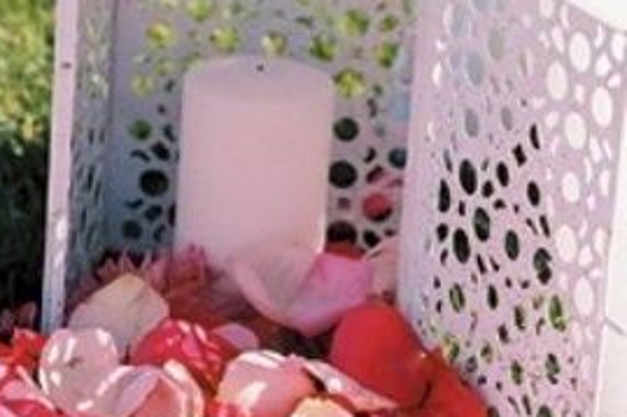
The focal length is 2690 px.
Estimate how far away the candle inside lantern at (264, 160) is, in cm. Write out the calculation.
Opposite edges: (253, 55), (253, 259)
Real span ≈ 15.7 cm
Apparent span = 259 - 55 = 204 px
Depth = focal length * real span / apparent span = 2690 * 15.7 / 204 = 207.0 cm
